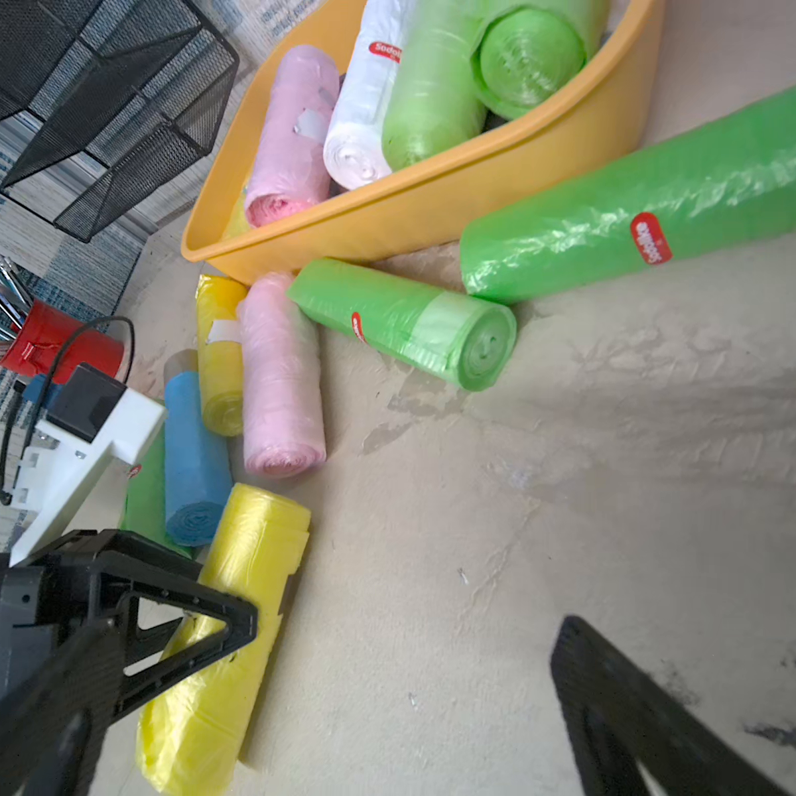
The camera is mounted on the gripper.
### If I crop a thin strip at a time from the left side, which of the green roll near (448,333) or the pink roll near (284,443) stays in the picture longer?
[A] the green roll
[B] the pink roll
[A]

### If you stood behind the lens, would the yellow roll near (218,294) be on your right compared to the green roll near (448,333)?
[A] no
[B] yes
[A]

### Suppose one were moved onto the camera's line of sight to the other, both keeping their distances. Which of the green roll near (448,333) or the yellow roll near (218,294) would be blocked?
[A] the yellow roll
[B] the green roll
[A]

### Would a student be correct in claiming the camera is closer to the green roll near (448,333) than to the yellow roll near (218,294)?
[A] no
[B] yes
[B]

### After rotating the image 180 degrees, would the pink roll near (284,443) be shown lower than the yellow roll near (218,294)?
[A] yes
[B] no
[B]

